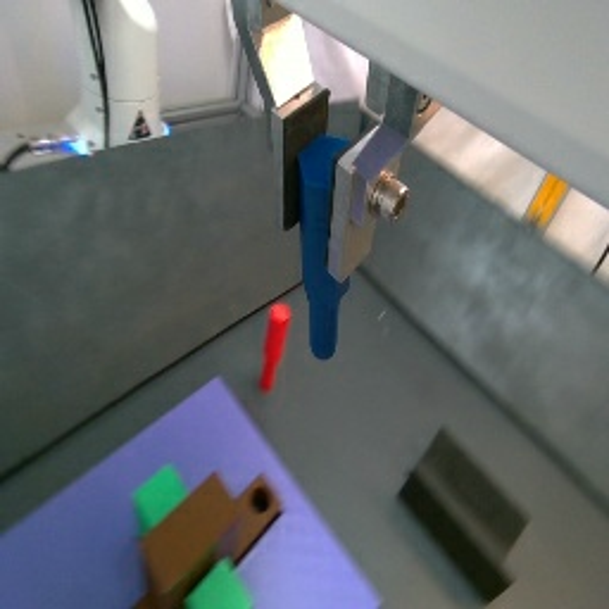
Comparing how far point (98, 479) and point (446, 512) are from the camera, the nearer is point (98, 479).
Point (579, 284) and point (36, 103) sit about 1062 millimetres from each other.
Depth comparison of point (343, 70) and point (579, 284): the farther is point (343, 70).
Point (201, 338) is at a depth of 497 millimetres.
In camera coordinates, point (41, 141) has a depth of 579 millimetres.
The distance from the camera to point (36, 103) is 796 millimetres.
